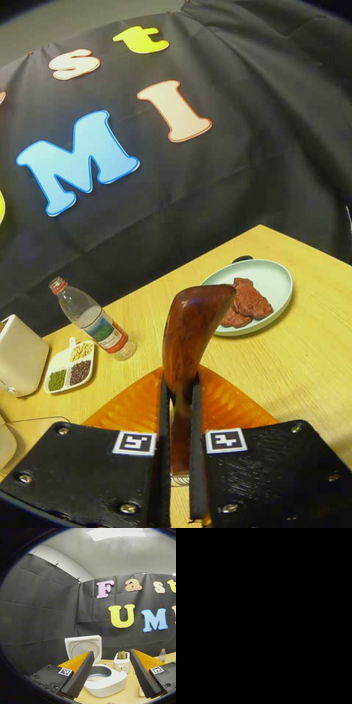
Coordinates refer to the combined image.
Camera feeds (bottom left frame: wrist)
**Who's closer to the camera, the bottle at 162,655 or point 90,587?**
The bottle at 162,655.

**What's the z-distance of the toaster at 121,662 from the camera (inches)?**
17.8 in.

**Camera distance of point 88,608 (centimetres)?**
115.8 cm.

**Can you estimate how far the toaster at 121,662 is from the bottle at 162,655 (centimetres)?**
33.9 cm.

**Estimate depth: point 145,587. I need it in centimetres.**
81.3 cm.

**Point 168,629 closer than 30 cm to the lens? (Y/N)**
N.

